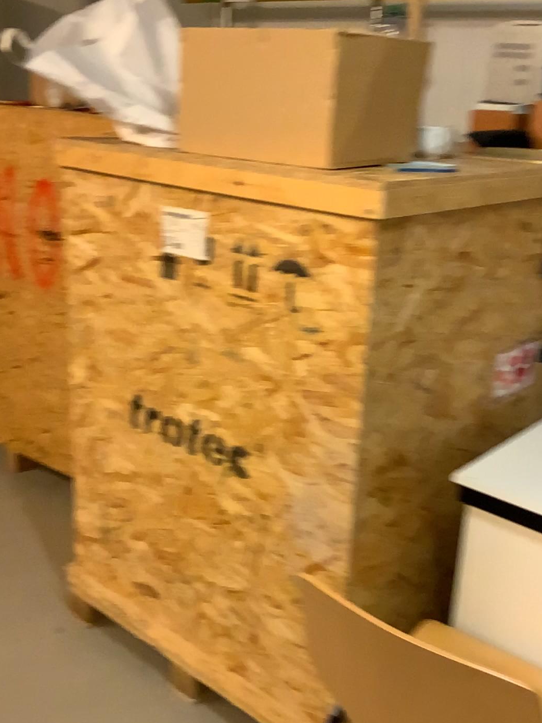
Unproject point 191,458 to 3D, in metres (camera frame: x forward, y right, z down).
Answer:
(1.95, -0.19, 0.23)

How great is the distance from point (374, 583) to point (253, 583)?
28 cm

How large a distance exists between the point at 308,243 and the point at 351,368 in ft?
0.83

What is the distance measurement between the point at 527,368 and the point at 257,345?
919 mm

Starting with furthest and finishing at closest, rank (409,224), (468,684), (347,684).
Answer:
(409,224)
(347,684)
(468,684)

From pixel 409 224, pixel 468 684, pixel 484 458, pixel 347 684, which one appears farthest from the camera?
pixel 484 458

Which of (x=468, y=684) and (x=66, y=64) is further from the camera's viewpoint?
(x=66, y=64)

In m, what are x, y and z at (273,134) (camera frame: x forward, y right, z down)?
(1.68, 0.00, -0.46)

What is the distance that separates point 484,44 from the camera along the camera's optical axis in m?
3.45

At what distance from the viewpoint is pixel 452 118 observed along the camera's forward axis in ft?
11.7

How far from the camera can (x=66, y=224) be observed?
2.09 meters

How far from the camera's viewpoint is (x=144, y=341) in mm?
1984

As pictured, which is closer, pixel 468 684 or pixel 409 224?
pixel 468 684

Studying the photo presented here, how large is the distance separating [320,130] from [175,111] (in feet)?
1.23

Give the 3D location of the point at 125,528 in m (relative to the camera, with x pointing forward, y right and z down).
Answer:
(2.21, -0.39, 0.44)

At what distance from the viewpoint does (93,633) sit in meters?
2.41

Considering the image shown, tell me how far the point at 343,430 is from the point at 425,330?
0.33 meters

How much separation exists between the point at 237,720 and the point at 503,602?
2.53 feet

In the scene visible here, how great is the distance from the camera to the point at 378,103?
175 centimetres

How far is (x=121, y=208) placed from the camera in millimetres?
1941

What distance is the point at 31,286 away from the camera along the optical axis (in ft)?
9.66

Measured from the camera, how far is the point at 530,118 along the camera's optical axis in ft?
7.80

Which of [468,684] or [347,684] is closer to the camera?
[468,684]
